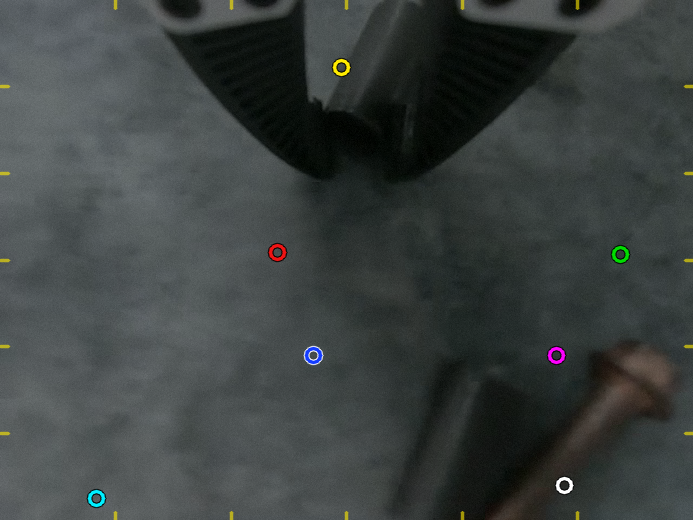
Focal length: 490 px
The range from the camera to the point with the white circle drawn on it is 11 centimeters.
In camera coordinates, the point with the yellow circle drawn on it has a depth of 13 centimeters.
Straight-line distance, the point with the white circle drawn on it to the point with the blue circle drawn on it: 7 centimeters.
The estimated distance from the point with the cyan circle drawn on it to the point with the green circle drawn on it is 14 centimeters.
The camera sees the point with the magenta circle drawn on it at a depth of 12 centimeters.
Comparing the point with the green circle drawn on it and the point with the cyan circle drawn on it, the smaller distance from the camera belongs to the point with the cyan circle drawn on it.
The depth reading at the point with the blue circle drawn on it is 11 centimeters.
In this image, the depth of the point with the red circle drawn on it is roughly 12 centimeters.
